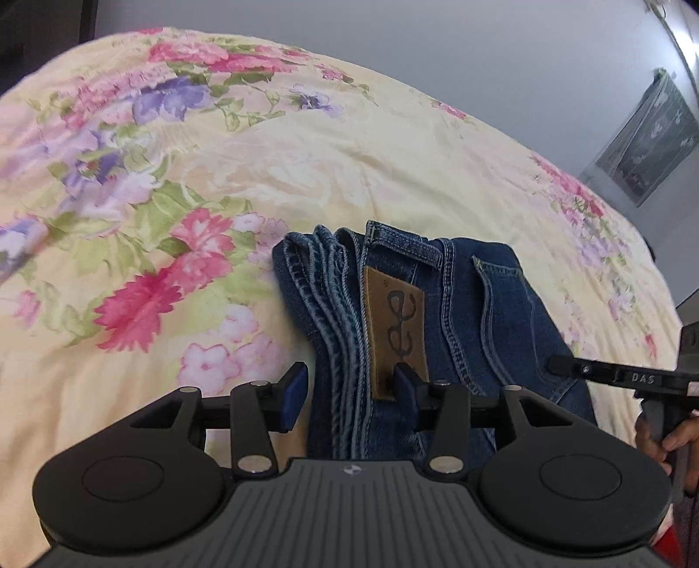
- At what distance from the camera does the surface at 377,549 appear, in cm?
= 3.9
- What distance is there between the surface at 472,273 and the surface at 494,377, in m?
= 0.080
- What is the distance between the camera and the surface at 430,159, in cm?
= 41.2
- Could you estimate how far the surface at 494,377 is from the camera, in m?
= 0.207
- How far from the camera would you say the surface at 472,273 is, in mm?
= 235
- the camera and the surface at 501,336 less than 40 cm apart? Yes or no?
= Yes
